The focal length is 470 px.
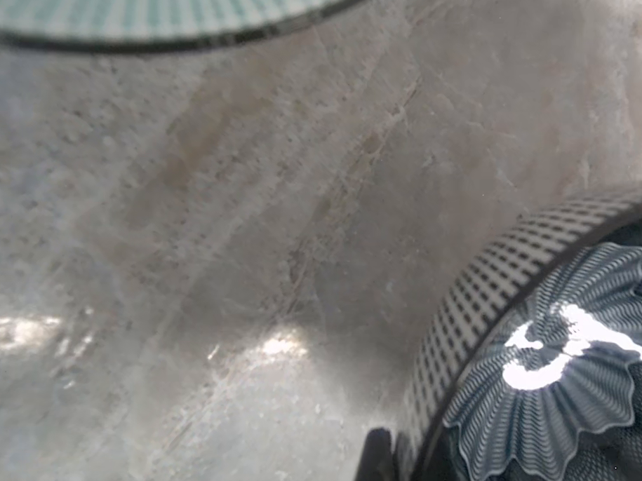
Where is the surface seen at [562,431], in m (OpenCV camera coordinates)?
(0.070, 0.052, 0.131)

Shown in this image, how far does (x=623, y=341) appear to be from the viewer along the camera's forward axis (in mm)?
124

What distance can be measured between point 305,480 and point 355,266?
0.060 metres

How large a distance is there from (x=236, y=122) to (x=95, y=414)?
0.226ft

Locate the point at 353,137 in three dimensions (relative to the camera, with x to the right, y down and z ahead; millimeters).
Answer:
(9, -24, 116)

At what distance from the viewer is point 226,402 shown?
130 mm

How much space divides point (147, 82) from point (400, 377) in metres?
0.097

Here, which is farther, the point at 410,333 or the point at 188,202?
the point at 410,333

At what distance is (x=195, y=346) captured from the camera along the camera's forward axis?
12.4 centimetres

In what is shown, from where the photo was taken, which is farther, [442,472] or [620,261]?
[620,261]

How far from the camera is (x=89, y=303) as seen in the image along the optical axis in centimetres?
11.5

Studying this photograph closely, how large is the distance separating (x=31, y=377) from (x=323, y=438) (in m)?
0.070

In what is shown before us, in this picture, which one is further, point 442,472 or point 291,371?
point 291,371

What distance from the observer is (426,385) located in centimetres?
7.8

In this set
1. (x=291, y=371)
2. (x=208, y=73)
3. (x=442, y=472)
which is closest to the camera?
(x=442, y=472)

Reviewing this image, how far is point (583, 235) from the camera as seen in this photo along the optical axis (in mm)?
68

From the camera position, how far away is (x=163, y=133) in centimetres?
10.7

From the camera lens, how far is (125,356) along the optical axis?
0.395ft

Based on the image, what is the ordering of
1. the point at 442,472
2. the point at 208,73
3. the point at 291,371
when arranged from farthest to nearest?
the point at 291,371 → the point at 208,73 → the point at 442,472

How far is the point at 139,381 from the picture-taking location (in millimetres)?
123

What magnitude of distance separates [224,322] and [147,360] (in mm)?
18

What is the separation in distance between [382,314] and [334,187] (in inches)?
1.47

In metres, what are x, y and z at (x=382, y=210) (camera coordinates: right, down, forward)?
(0.017, -0.007, 0.124)
